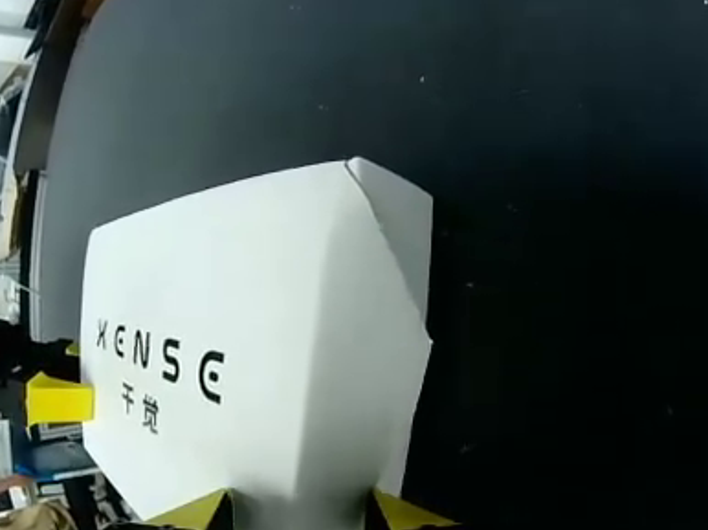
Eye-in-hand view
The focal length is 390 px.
Measured from the camera, the closer of the surface at (x=404, y=417) and the surface at (x=228, y=98) is the surface at (x=404, y=417).
Measured from the camera, the box at (x=265, y=338) is 94 millimeters away.
In the comparison between the surface at (x=488, y=283) and the surface at (x=298, y=107), the closer to the camera is the surface at (x=488, y=283).
